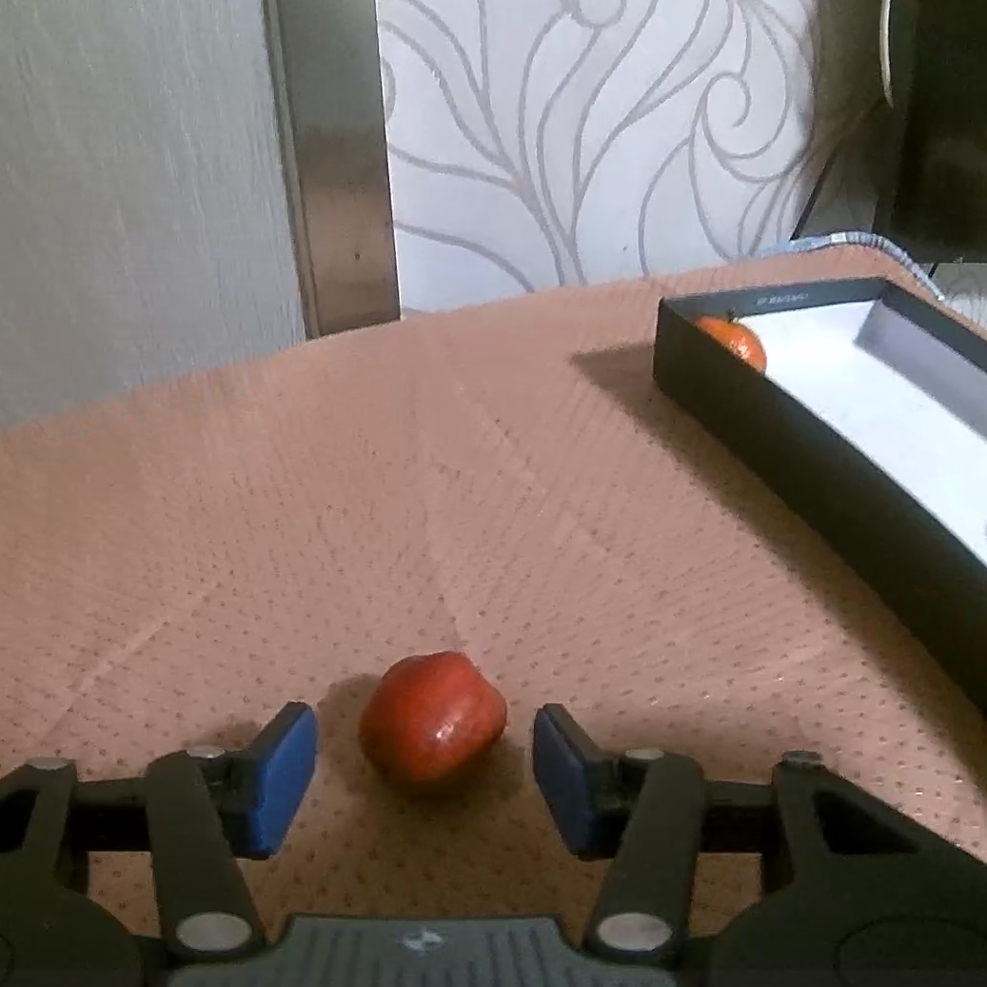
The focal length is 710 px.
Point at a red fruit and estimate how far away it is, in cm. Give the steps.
Position in the image: (435, 711)
Opposite edges: (385, 777), (473, 665)
Span in pixels = sqrt((473 - 385)^2 + (777 - 665)^2) = 142 px
Actual span: about 3.3 cm
Depth = focal length * actual span / span in pixels = 710 * 3.3 / 142 = 16.5 cm
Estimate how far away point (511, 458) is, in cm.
27.2
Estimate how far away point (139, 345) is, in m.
0.382
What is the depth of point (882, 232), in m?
0.496
